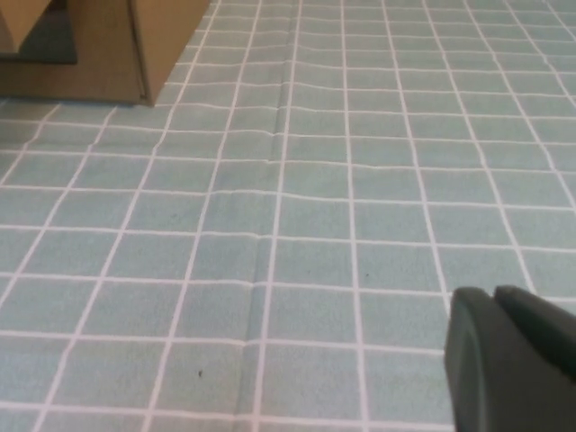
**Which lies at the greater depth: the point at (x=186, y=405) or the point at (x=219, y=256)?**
The point at (x=219, y=256) lies farther out.

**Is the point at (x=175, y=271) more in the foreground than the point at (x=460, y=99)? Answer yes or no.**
Yes.

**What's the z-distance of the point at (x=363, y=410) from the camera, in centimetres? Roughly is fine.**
It's 24 cm away.

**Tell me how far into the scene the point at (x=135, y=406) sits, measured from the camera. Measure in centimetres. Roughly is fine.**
It's roughly 25 cm from the lens.

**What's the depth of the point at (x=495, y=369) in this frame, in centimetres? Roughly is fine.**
Depth: 8 cm.

